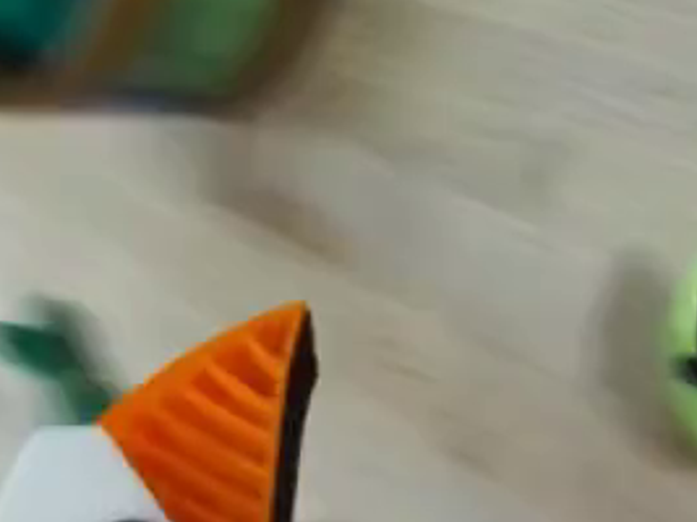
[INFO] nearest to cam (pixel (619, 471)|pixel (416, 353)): Pixel (619, 471)
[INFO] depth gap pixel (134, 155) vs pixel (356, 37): 0.08 meters
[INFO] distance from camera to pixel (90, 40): 0.33 meters
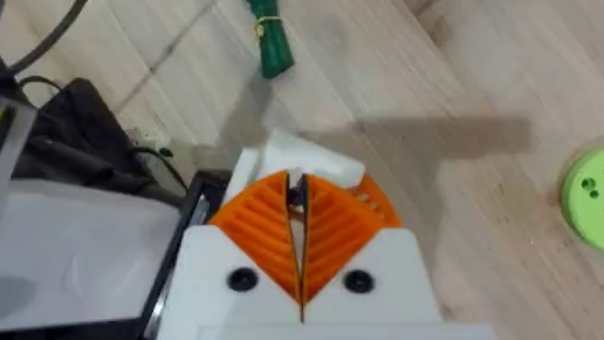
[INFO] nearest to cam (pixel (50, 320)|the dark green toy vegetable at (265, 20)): Pixel (50, 320)
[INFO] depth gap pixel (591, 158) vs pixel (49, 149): 0.11 meters
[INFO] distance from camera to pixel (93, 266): 0.18 meters
